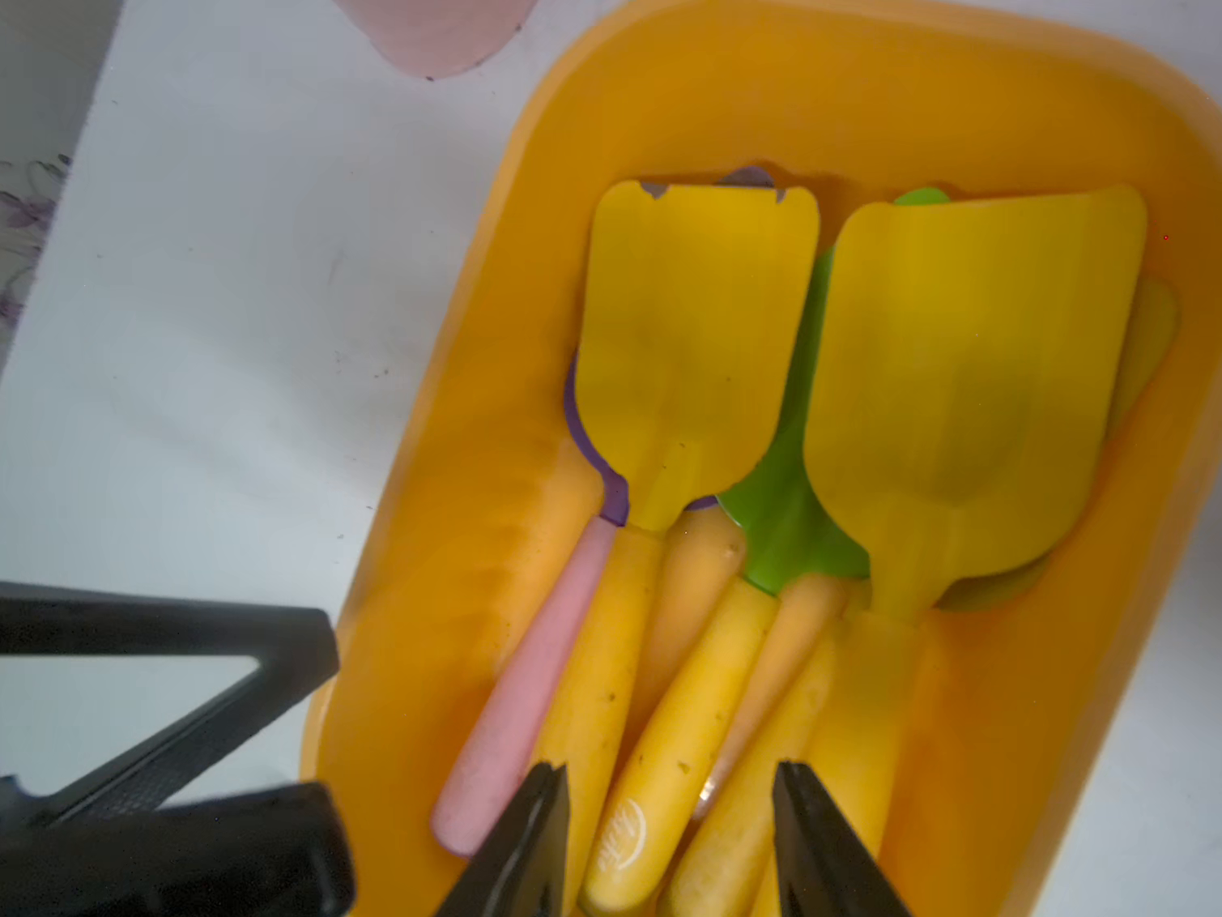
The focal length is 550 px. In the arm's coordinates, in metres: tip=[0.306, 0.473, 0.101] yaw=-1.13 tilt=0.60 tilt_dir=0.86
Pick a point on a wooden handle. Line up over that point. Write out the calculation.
Wooden handle: at (667, 767)
Spot straight below the gripper: (719, 687)
Gap right in the picture ~ -0.014 m
Gap up in the picture ~ -0.021 m
Picture right, in the arm's axes = (cos(yaw), sin(yaw)) = (cos(-1.13), sin(-1.13)) = (0.427, -0.904)
Picture up, in the arm's axes = (-sin(yaw), cos(yaw)) = (0.904, 0.427)
Move = gap right * picture right + gap up * picture up = -0.014 * (0.427, -0.904) + (-0.021) * (0.904, 0.427) = (-0.025, 0.004) m
Target = tip + move = (0.306, 0.473) + (-0.025, 0.004) = (0.281, 0.477) m
Distance to move = sqrt((-0.025)**2 + 0.004**2) = 0.025 m
Lined up before the move (within 0.02 m)? 0.025 >= 0.02, so no
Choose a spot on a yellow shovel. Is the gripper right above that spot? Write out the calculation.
Yellow shovel: at (700, 254)
Spot straight below the gripper: (719, 687)
Gap right in the picture ~ -0.004 m
Gap up in the picture ~ 0.119 m
Picture right, in the arm's axes = (cos(yaw), sin(yaw)) = (cos(-1.13), sin(-1.13)) = (0.427, -0.904)
Picture up, in the arm's axes = (-sin(yaw), cos(yaw)) = (0.904, 0.427)
Move = gap right * picture right + gap up * picture up = -0.004 * (0.427, -0.904) + 0.119 * (0.904, 0.427) = (0.106, 0.054) m
Target = tip + move = (0.306, 0.473) + (0.106, 0.054) = (0.412, 0.527) m
Distance to move = sqrt(0.106**2 + 0.054**2) = 0.119 m
Lined up (within 0.02 m)? 0.119 >= 0.02, so no
